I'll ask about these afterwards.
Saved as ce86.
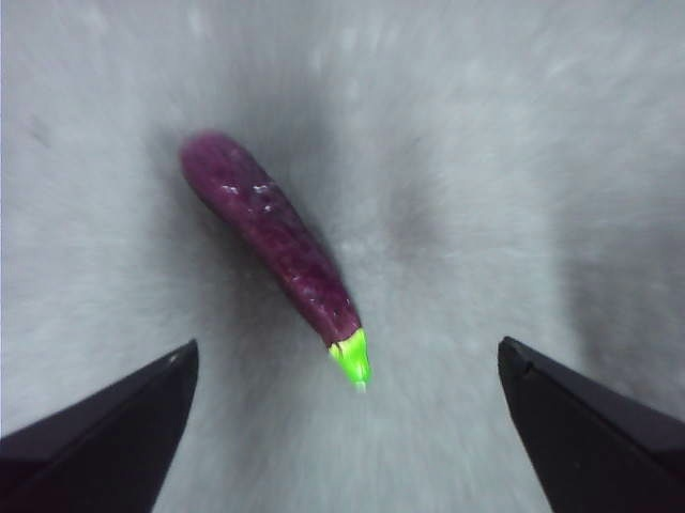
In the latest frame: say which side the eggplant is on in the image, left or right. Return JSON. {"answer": "left"}
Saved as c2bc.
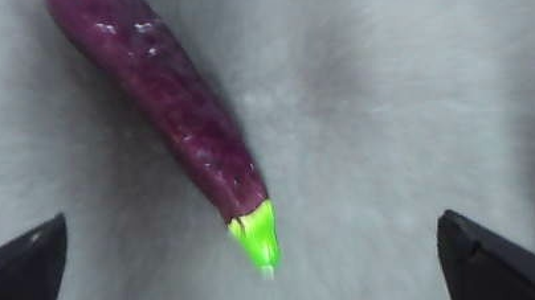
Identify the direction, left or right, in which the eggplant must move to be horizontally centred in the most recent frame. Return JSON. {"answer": "right"}
